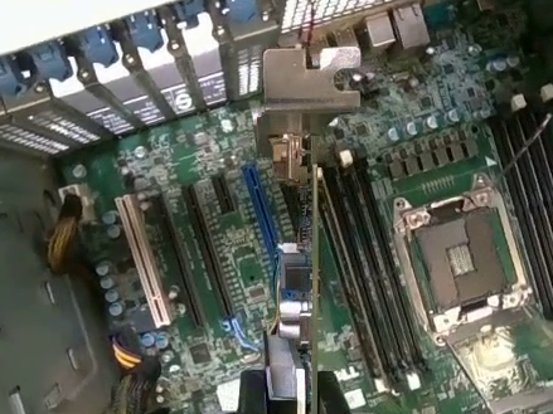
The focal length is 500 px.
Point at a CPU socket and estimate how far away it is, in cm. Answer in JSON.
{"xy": [455, 243], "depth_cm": 32.2}
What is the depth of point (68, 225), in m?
0.257
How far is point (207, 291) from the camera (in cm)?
32.3
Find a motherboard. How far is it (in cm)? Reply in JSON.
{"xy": [469, 312], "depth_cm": 32.1}
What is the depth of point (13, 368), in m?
0.209
